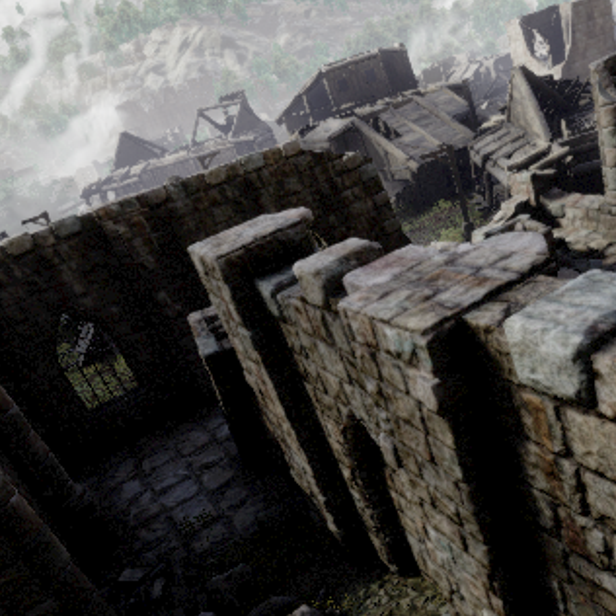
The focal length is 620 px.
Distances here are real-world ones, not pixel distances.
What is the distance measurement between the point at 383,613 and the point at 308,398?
334 cm

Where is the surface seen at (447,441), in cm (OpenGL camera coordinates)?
(106, -101, -453)

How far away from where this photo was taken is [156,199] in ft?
59.3

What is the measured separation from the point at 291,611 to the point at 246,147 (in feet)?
197

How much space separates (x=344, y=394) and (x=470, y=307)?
11.1ft

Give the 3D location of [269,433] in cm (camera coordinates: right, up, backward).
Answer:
(-70, -257, -1276)

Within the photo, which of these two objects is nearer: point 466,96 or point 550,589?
point 550,589

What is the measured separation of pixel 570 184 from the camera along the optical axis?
26.7 meters

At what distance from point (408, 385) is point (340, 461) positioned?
4653 mm

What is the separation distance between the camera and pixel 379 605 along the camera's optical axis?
8852mm

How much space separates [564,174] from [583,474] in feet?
92.1

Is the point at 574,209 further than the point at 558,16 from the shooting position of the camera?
No

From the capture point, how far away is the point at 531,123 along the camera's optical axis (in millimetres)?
31020

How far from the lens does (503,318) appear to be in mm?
4007

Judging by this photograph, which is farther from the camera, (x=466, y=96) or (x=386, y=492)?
(x=466, y=96)

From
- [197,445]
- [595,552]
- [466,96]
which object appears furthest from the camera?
[466,96]

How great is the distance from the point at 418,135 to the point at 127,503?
1241 inches

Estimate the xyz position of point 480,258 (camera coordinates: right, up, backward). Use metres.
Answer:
(1.43, 0.41, -5.04)

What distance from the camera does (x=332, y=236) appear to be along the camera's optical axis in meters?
20.4

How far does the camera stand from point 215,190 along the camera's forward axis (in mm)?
18725

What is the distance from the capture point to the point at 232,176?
18.9m

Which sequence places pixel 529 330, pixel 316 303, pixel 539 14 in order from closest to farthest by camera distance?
pixel 529 330 → pixel 316 303 → pixel 539 14

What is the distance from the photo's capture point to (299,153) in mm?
19466
